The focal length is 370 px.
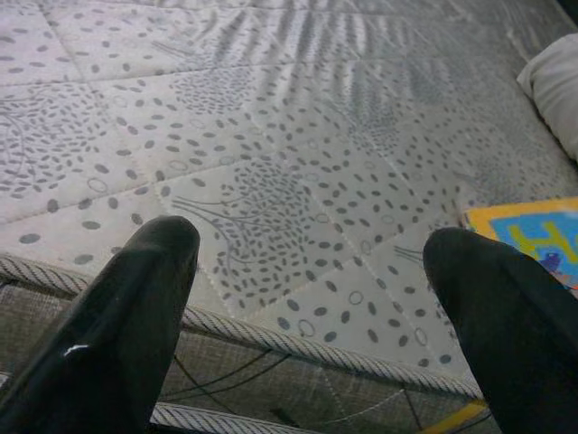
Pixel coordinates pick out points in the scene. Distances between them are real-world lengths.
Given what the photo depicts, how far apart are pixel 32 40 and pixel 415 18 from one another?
0.571 m

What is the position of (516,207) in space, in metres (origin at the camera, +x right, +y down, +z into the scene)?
(0.215, -0.007, 0.345)

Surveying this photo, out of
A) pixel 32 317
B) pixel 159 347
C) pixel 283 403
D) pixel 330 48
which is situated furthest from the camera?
pixel 330 48

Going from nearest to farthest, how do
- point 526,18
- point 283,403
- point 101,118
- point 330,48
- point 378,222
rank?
point 283,403, point 101,118, point 378,222, point 330,48, point 526,18

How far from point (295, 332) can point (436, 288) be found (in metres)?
0.133

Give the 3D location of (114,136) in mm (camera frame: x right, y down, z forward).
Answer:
(-121, -53, 248)

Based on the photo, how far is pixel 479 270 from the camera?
0.079 meters

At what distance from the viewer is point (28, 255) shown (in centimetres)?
18.7

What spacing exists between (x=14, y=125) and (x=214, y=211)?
0.439 ft

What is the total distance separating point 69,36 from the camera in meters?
0.289

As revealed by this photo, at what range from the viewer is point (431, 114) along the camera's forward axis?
0.436 m

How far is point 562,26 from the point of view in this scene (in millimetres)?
1036

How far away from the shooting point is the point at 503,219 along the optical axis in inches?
13.17

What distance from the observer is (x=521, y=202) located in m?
0.397

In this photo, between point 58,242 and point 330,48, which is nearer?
point 58,242

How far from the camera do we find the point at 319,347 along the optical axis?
215 millimetres

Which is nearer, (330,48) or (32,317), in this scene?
(32,317)

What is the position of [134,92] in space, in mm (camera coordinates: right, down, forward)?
(-121, -94, 278)

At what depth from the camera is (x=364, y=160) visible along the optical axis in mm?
332

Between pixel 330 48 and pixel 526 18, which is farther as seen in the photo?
pixel 526 18

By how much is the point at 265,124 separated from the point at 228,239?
122mm

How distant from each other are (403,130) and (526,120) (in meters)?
0.293
